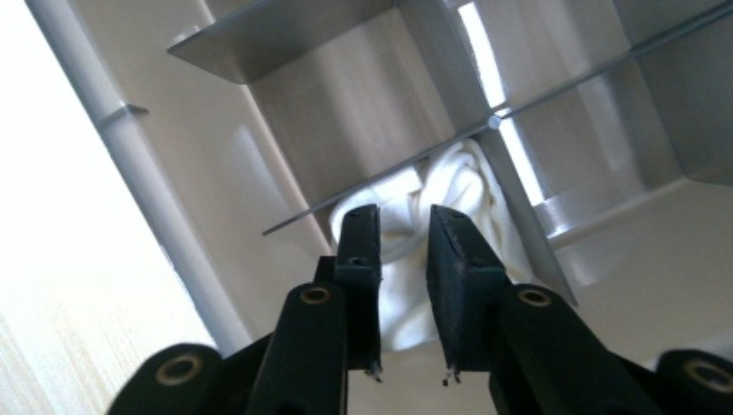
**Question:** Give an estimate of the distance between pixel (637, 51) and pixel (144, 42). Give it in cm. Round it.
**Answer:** 17 centimeters.

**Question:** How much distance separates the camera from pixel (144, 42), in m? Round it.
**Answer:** 0.10 meters.

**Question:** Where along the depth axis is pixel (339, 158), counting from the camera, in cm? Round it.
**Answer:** 16 centimeters.

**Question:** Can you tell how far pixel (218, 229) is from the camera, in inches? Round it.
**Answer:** 4 inches.

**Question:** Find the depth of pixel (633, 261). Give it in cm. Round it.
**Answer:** 12 centimeters.

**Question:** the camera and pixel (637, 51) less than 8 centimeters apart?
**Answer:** No.

